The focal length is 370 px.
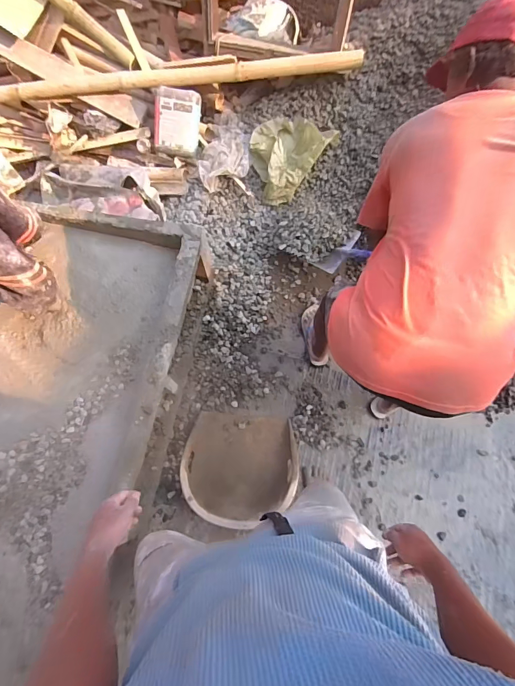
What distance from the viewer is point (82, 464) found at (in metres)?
1.132

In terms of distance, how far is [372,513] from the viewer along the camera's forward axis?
1.381m

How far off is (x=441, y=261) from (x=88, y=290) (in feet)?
3.710

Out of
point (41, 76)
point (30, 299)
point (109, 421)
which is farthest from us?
point (41, 76)

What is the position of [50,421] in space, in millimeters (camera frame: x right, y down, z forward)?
(-653, 249, 1166)

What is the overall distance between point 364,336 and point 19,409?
108.4cm

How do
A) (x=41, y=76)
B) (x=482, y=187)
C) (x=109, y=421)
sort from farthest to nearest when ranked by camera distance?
(x=41, y=76), (x=109, y=421), (x=482, y=187)

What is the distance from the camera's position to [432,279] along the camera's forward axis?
2.271 feet

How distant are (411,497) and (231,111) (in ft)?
5.845

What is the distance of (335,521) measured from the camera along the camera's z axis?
0.627 m

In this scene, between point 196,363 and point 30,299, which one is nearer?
point 30,299

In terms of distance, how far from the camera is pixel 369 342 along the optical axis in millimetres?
740

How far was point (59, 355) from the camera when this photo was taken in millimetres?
1230

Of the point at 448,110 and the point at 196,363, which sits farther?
the point at 196,363

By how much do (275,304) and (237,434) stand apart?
58.0cm

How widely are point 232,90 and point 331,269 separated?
0.925m

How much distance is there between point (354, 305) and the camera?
2.553 ft

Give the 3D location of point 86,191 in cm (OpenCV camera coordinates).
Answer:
(-71.7, -63.6, 155.0)

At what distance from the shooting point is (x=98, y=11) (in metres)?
1.514

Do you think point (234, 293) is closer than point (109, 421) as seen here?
No

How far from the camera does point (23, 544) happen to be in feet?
3.459

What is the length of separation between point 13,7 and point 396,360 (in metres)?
1.990

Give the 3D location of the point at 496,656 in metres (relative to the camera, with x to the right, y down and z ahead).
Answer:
(0.301, 0.396, 0.467)
